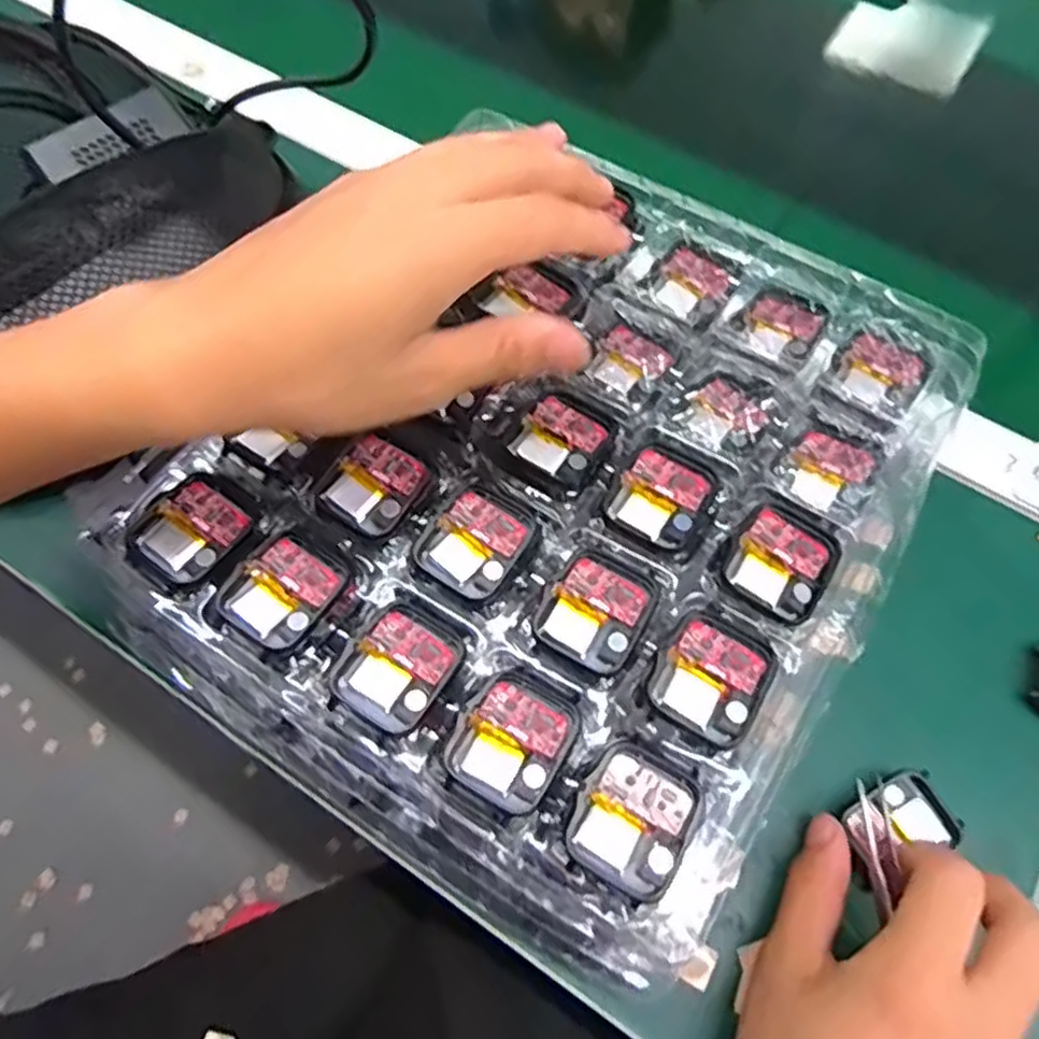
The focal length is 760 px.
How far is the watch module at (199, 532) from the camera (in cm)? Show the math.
Opposite edges: (236, 485), (149, 574)
Real size ~ 4.8 cm
Size in the image = sqrt((236 - 149)**2 + (574 - 485)**2) = 124 px
Distance from the camera = focal length * real size / size in the image = 760 * 4.8 / 124 = 29.4 cm
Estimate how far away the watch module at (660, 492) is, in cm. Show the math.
Opposite edges: (620, 476), (705, 519)
Real size ~ 3.8 cm
Size in the image = sqrt((705 - 620)**2 + (519 - 476)**2) = 95 px
Distance from the camera = focal length * real size / size in the image = 760 * 3.8 / 95 = 30.4 cm
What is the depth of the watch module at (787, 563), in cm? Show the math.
Opposite edges: (735, 537), (823, 590)
Real size ~ 3.9 cm
Size in the image = sqrt((823 - 735)**2 + (590 - 537)**2) = 103 px
Distance from the camera = focal length * real size / size in the image = 760 * 3.9 / 103 = 28.8 cm
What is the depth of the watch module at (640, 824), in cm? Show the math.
Opposite edges: (668, 770), (598, 879)
Real size ~ 4.3 cm
Size in the image = sqrt((668 - 598)**2 + (879 - 770)**2) = 130 px
Distance from the camera = focal length * real size / size in the image = 760 * 4.3 / 130 = 25.1 cm
